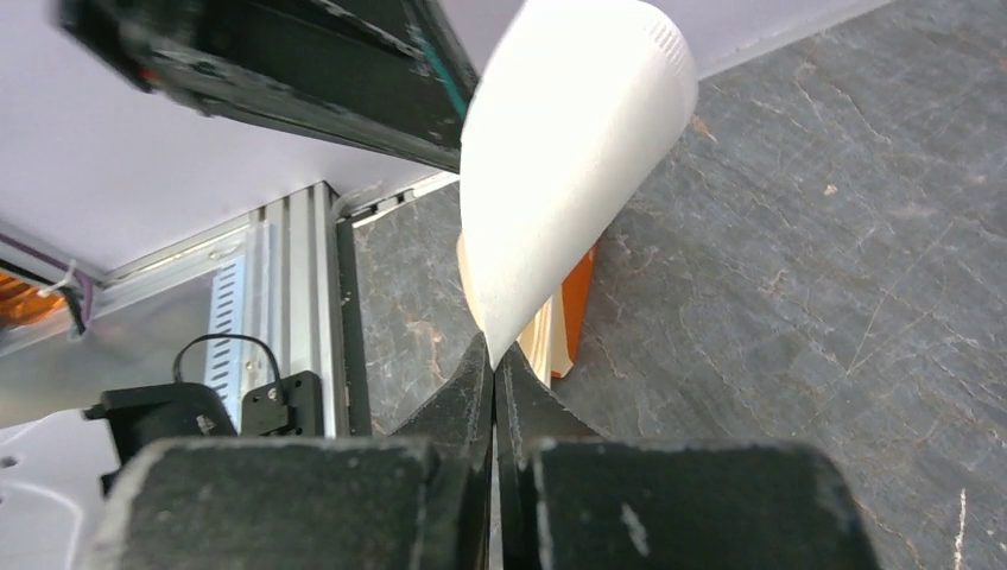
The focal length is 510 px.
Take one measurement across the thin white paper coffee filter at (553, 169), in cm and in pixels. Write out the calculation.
Physical span ≈ 4.5 cm
Edges: (471, 104), (613, 217)
Span in the image = √((613 - 471)² + (217 - 104)²) = 181 px
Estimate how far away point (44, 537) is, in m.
0.219
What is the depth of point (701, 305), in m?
0.355
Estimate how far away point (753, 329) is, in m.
0.337
